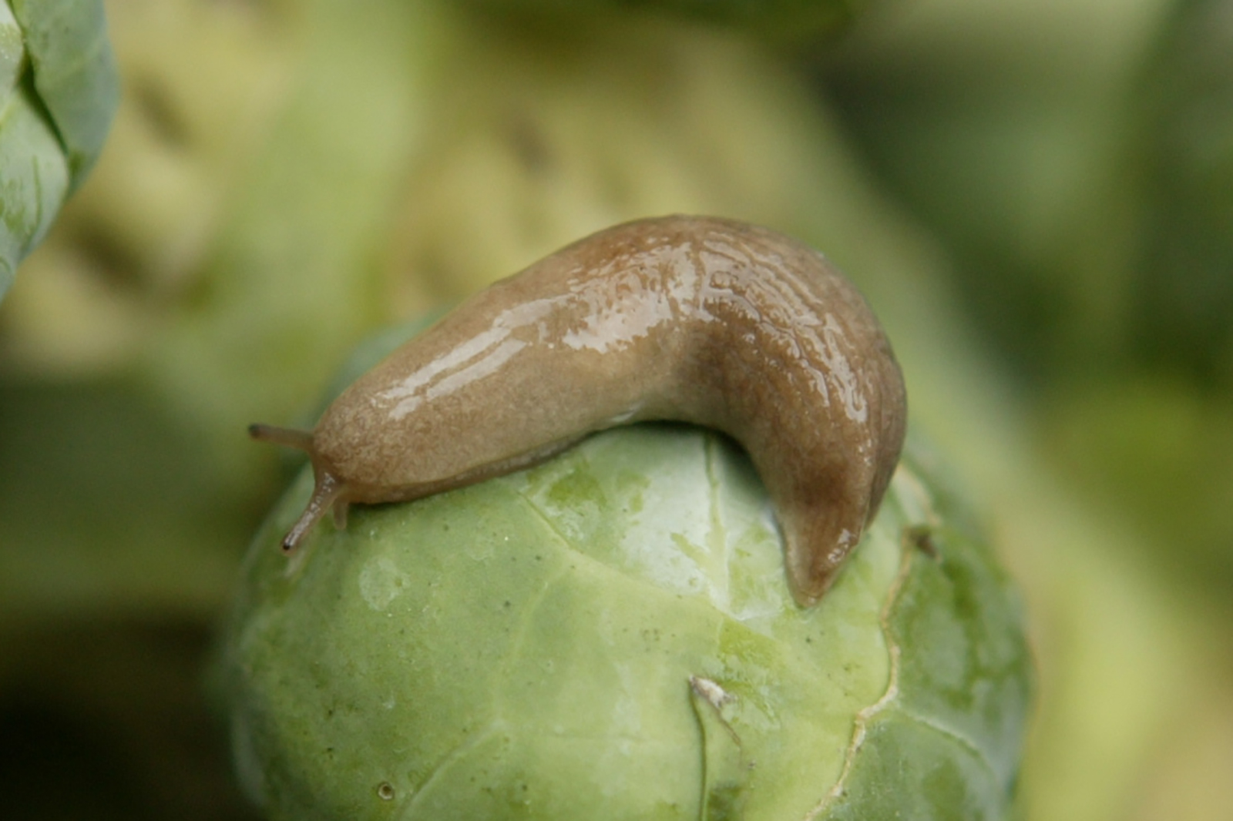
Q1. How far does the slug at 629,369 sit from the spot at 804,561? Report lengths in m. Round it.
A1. 0.01m

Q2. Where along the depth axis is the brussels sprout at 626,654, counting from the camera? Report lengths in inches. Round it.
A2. 3in

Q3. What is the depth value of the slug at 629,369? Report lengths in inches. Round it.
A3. 3in

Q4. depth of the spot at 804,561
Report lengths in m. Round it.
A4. 0.07m

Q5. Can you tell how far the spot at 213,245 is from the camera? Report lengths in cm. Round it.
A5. 9cm

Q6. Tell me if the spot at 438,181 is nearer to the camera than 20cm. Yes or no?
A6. yes

